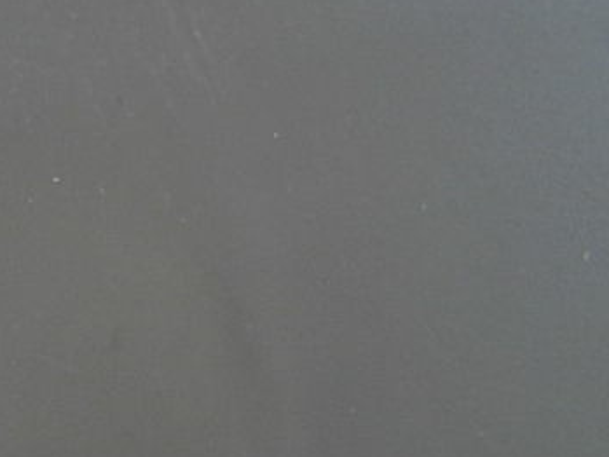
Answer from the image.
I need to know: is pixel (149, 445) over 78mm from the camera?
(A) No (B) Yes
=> (B) Yes
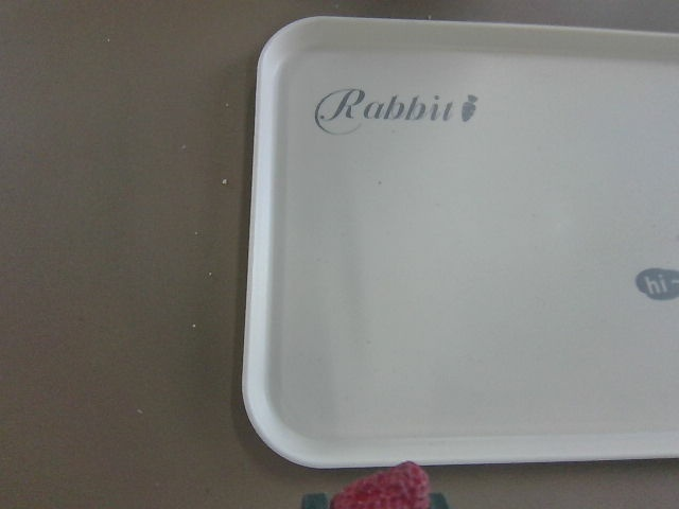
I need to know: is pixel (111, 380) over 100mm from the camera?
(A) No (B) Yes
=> (B) Yes
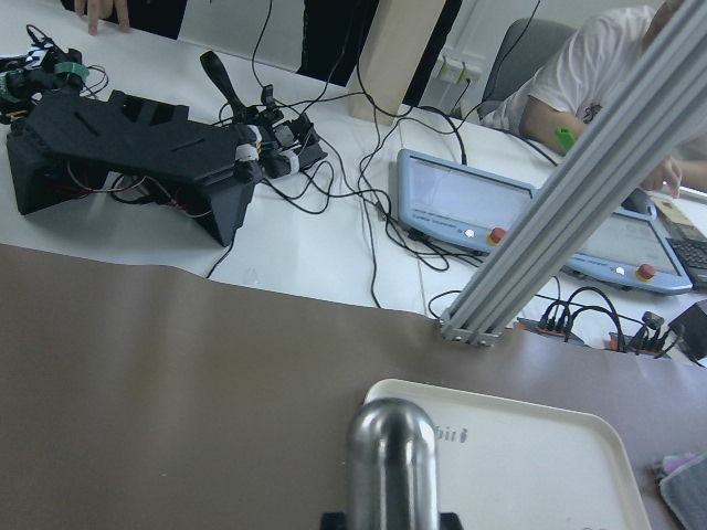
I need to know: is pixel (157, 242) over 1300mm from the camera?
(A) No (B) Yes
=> (A) No
